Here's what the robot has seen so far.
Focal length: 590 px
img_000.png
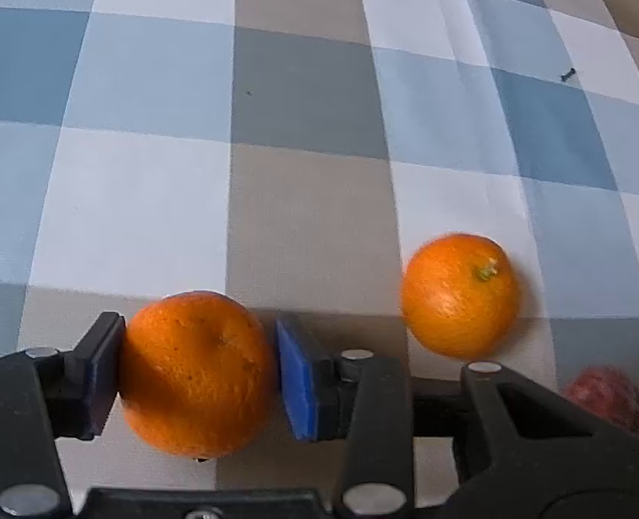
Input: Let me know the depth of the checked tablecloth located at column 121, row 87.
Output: 211 mm
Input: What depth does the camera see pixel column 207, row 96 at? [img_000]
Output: 220 mm
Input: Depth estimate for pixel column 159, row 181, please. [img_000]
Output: 199 mm
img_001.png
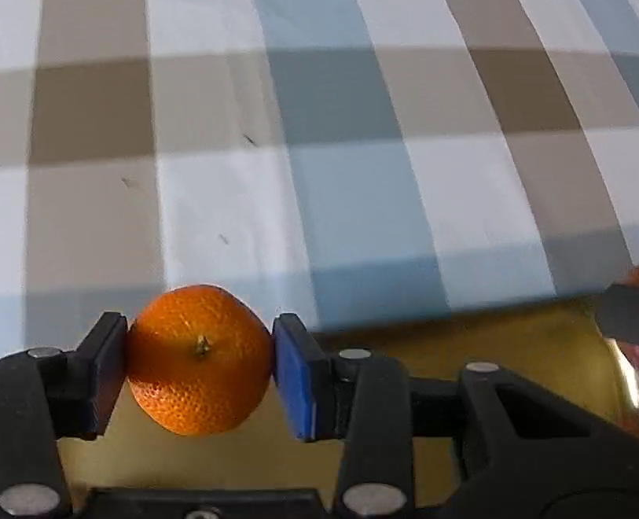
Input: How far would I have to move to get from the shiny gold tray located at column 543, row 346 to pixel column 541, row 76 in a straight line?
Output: 174 mm
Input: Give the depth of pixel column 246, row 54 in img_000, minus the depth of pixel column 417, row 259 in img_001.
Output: -45 mm
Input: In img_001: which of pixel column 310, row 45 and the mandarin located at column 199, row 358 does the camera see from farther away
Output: Pixel column 310, row 45
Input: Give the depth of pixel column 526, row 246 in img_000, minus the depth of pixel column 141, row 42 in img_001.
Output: -60 mm
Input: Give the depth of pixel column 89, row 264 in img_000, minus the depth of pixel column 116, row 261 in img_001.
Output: -68 mm
